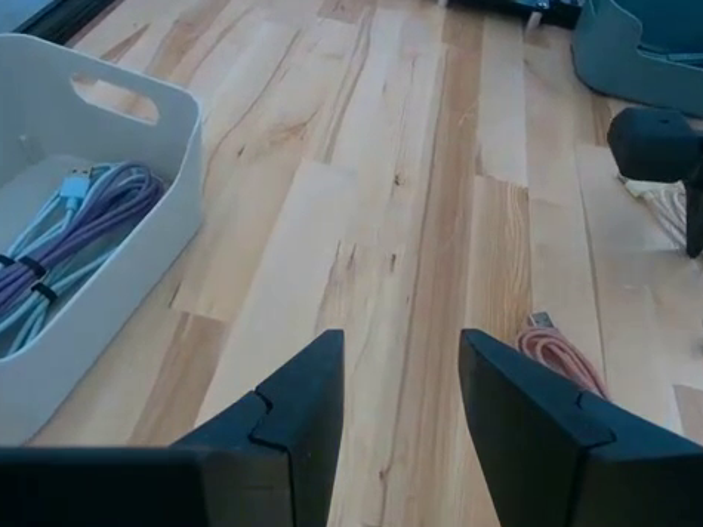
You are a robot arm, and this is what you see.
The white bin at (x=8, y=131) is positioned to the gripper's left.
The approach-axis offset between the TCP and the white bin at (x=8, y=131) is 8 inches.
